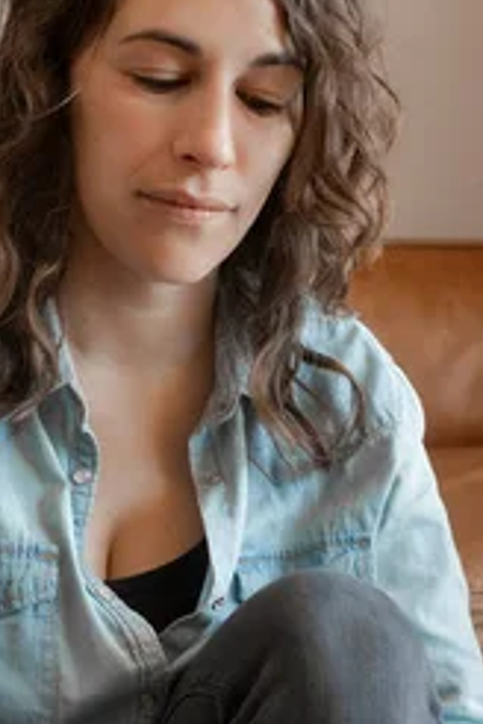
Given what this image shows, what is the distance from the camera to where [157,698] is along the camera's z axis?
1057mm

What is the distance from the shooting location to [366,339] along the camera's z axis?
1205 mm

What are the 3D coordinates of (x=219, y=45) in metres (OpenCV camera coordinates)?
(-0.01, -0.19, 1.03)

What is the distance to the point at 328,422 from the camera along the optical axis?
1147 mm

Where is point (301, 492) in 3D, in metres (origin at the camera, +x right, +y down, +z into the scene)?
(0.04, 0.09, 1.13)

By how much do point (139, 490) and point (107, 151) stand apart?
0.23 metres

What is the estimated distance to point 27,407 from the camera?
40.8 inches

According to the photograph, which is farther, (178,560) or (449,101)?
(449,101)

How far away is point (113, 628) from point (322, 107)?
1.17 ft

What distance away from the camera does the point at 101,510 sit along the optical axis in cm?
109

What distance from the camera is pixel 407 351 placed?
2.30 m

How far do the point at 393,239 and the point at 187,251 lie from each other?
1.52 m

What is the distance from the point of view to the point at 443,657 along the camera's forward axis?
109cm

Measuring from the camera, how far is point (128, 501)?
1.10 m

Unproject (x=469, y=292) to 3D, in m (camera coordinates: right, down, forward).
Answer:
(0.32, -0.10, 2.36)

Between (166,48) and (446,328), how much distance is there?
53.1 inches

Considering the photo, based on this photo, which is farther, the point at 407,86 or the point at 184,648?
the point at 407,86

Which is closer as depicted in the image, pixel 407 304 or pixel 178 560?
pixel 178 560

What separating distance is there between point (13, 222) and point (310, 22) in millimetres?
227

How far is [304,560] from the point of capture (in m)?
1.13

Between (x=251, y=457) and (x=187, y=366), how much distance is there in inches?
3.2
